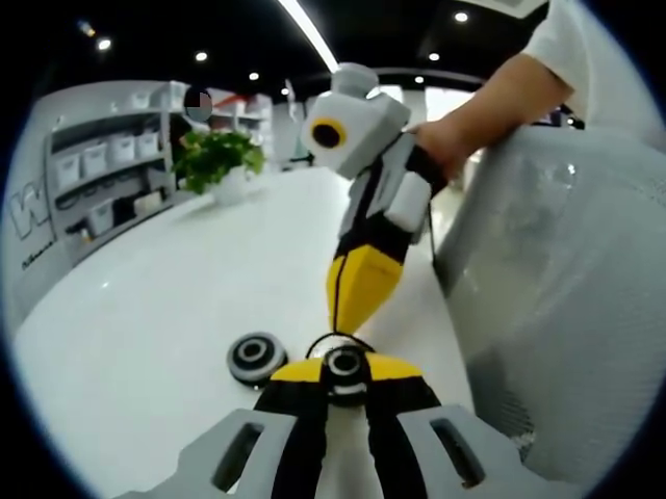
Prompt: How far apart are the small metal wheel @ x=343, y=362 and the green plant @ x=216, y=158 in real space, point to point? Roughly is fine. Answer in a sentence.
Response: Measured point to point, the small metal wheel @ x=343, y=362 and the green plant @ x=216, y=158 are 74 cm apart.

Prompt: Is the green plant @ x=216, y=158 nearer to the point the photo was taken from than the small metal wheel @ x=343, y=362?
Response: no

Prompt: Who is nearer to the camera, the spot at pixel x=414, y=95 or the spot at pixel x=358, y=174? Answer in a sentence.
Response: Comparing the spot at pixel x=414, y=95 with the spot at pixel x=358, y=174, the nearer to the camera is the spot at pixel x=358, y=174.

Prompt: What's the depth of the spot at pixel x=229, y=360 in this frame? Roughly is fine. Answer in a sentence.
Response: The distance between the camera and the spot at pixel x=229, y=360 comes out to 12 cm.

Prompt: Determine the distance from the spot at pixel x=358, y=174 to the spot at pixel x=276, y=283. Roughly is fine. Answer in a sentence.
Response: Going straight from the spot at pixel x=358, y=174 to the spot at pixel x=276, y=283 covers 15 cm.

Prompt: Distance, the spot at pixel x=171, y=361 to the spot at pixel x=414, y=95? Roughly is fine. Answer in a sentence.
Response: The vector from the spot at pixel x=171, y=361 to the spot at pixel x=414, y=95 has a length of 563 cm.

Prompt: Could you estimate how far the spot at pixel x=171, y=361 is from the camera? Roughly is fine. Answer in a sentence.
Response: The spot at pixel x=171, y=361 is at a depth of 14 cm.

